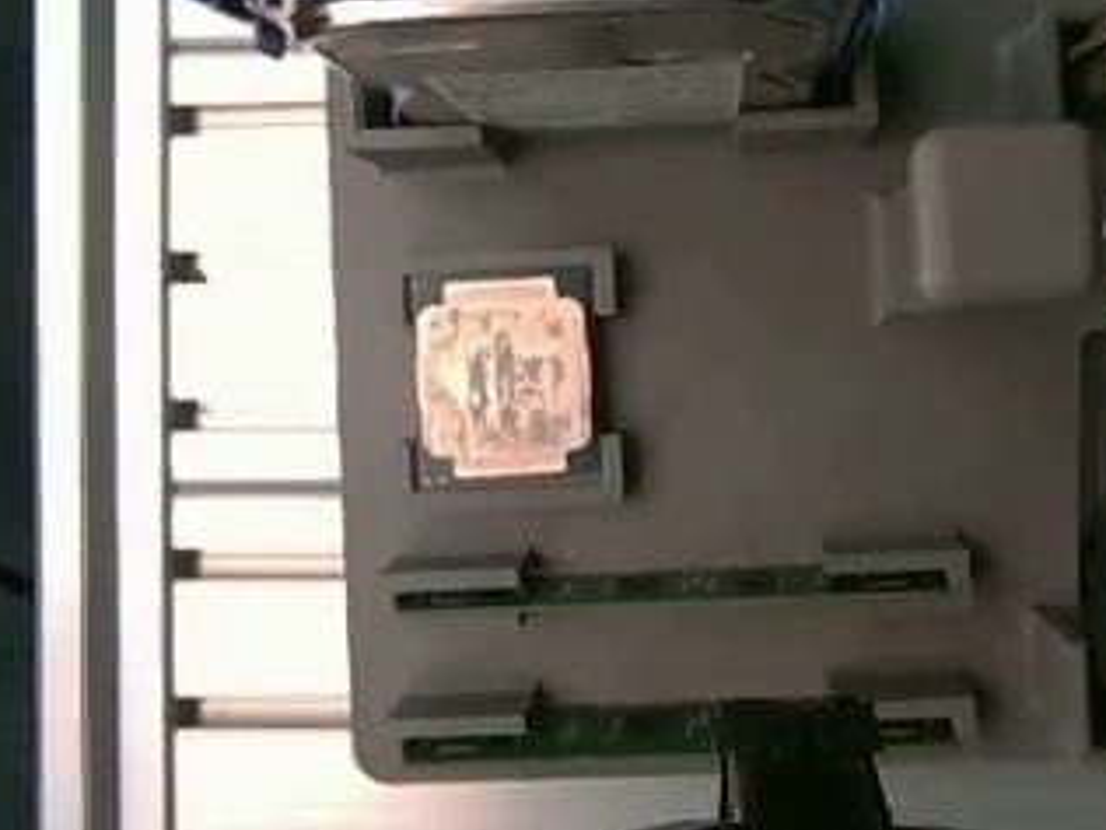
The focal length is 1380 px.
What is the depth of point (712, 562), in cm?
35.7
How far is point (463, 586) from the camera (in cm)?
33.6
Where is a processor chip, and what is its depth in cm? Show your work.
Location: (505, 365)
Endpoints: (498, 282), (509, 478)
Span in pixels = sqrt((509 - 498)^2 + (478 - 282)^2) = 196 px
True span: about 4.9 cm
Depth = focal length * true span / span in pixels = 1380 * 4.9 / 196 = 34.5 cm
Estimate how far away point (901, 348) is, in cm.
35.7
